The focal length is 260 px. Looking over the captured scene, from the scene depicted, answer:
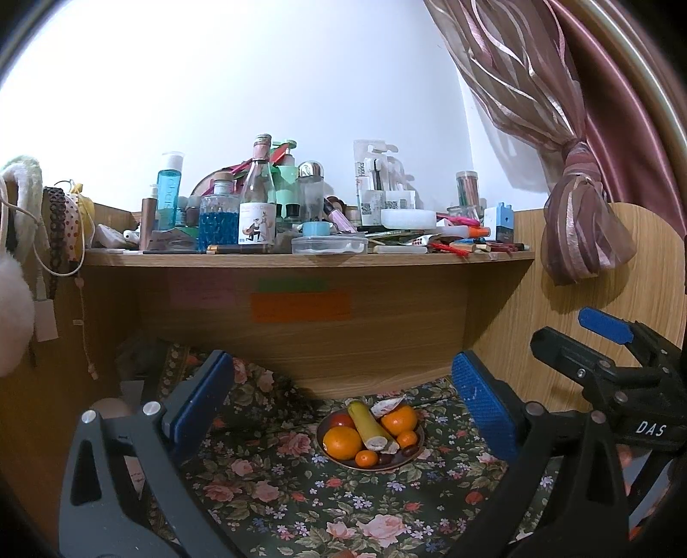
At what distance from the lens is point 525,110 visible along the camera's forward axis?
0.296m

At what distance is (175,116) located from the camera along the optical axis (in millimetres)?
423

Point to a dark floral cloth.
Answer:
(301, 507)

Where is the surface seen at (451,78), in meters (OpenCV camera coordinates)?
(0.326, -0.602, 0.580)

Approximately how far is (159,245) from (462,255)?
42.0cm

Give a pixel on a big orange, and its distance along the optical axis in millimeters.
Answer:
(342, 442), 350 millimeters

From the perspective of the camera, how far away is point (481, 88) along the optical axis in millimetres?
343

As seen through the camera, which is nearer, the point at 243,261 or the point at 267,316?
the point at 243,261

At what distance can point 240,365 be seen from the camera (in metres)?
0.415

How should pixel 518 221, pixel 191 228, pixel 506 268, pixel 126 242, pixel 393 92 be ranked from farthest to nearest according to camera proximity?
pixel 393 92 > pixel 506 268 > pixel 518 221 > pixel 191 228 > pixel 126 242

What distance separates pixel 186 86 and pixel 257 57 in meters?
0.186

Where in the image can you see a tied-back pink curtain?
(576, 232)

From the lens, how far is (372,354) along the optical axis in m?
0.580

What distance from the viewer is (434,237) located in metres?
0.339

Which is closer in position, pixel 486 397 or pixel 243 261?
pixel 486 397

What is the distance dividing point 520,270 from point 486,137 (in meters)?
0.369

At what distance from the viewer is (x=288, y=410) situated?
473 mm

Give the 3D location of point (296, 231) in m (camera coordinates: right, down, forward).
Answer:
(-0.062, -0.059, 0.336)

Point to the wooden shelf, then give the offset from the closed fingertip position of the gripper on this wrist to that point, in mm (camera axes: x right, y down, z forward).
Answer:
(301, 258), offset (-49, -57, 174)

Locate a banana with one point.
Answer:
(370, 427)

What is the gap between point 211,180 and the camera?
0.442m

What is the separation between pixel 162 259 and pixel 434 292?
55.6cm
